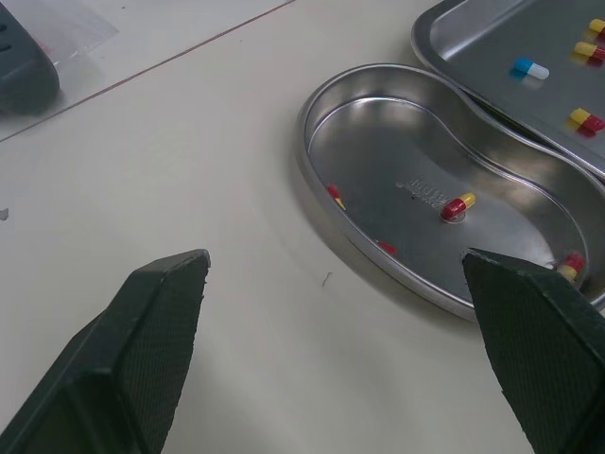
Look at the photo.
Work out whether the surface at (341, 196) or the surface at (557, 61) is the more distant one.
The surface at (557, 61)
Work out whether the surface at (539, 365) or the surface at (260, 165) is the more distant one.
The surface at (260, 165)
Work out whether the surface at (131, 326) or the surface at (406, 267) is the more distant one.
The surface at (406, 267)
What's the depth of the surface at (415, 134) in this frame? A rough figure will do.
9 in
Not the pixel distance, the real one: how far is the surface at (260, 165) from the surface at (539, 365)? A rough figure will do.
7 in
